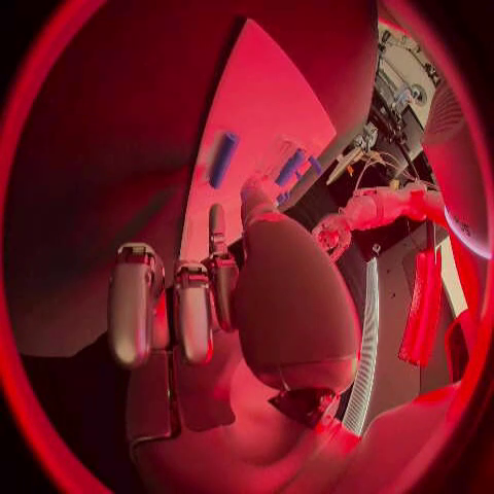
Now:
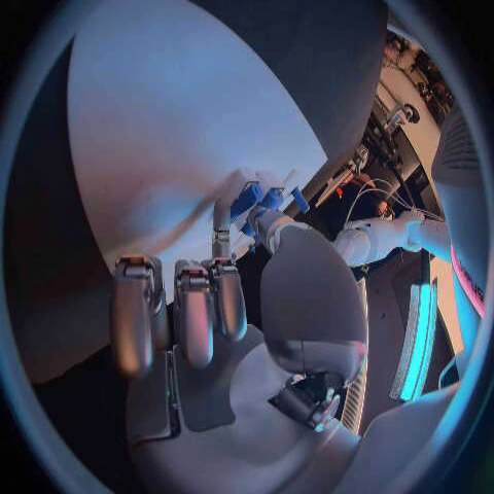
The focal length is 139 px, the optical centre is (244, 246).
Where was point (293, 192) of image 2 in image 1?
[310, 160]
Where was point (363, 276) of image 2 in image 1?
[374, 256]
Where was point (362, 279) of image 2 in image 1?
[373, 259]
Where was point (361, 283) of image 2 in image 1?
[372, 264]
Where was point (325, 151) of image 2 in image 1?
[334, 126]
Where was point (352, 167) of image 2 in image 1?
[362, 144]
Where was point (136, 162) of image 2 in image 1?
[234, 116]
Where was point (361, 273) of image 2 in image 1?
[372, 252]
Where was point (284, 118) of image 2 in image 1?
[306, 102]
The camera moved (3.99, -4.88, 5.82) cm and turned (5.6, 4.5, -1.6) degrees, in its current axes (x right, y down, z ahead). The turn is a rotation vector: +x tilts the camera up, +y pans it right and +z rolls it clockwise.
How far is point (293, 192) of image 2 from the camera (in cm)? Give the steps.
Match in image 1: (310, 160)
Lens distortion: too large to triangulate
Depth by eye ≈ 25.1 cm
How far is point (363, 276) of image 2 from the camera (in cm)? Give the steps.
Match in image 1: (374, 256)
Lens distortion: too large to triangulate
Depth by eye ≈ 214.3 cm
